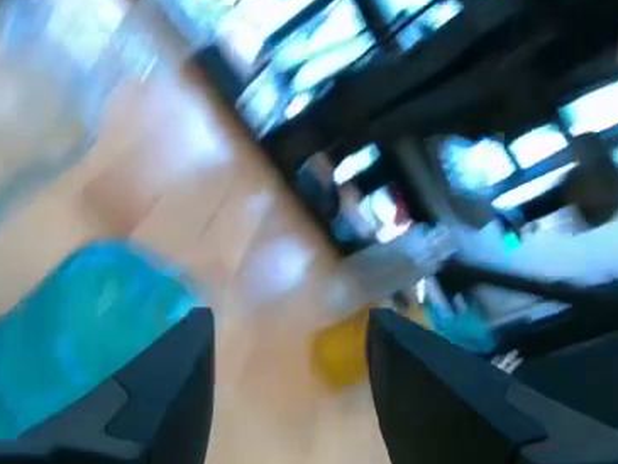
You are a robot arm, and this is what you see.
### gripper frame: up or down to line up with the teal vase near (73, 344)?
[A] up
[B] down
B

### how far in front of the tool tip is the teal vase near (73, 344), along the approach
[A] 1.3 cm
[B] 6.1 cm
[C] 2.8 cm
B

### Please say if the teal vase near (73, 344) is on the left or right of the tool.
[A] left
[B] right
A

